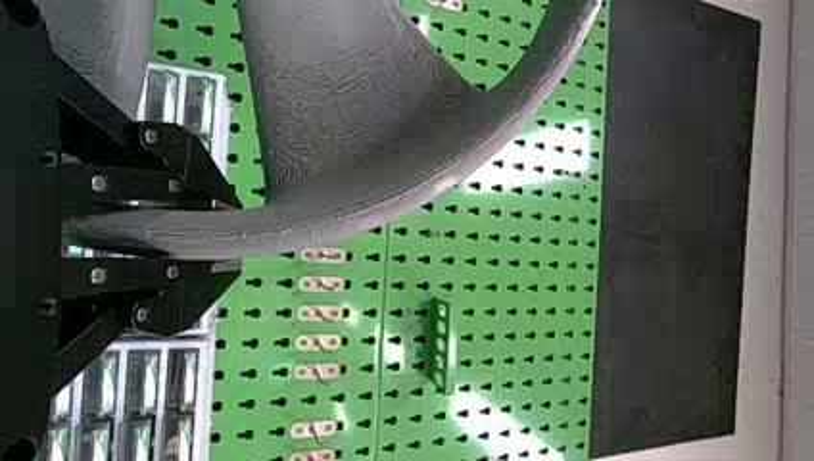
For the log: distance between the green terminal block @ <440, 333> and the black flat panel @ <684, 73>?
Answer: 38.1 inches
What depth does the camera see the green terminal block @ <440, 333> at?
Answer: 28.9 inches
